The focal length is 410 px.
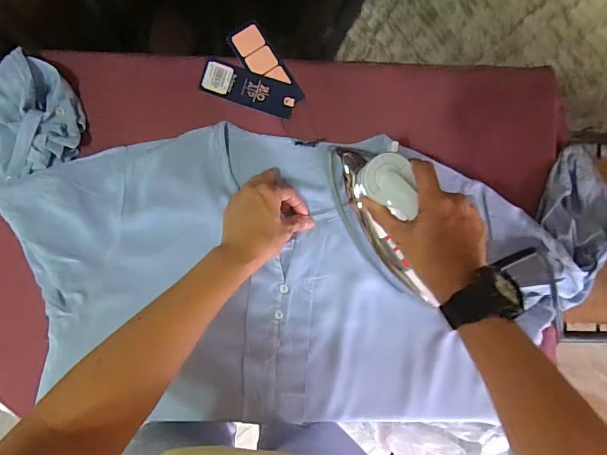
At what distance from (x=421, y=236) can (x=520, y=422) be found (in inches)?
6.55

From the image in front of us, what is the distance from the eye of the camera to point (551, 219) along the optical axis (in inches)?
21.57

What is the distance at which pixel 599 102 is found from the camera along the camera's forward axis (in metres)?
0.652

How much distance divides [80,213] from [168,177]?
0.113 metres

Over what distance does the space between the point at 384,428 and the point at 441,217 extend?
0.808 meters

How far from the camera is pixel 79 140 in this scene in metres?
0.475

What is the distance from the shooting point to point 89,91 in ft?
1.604

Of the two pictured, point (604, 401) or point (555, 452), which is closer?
point (555, 452)

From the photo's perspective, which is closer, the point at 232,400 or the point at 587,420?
the point at 587,420

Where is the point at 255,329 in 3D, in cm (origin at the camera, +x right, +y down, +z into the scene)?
(-6.2, 12.9, 51.6)

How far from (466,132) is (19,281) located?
0.605 meters

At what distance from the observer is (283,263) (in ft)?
1.699

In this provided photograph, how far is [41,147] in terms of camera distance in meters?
0.460

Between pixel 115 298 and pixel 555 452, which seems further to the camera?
pixel 115 298

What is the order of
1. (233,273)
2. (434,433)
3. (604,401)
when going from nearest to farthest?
(233,273)
(604,401)
(434,433)

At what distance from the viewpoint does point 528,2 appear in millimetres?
643

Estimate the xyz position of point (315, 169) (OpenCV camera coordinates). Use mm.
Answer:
(14, -74, 528)

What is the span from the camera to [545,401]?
0.326 m

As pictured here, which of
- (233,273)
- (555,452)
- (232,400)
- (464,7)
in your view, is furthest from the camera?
(464,7)

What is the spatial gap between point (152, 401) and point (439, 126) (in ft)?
1.562

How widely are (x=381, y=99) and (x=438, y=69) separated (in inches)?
3.24

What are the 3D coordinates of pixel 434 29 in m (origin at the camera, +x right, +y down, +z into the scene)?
(0.255, -0.387, 0.830)

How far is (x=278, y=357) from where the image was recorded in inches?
20.44
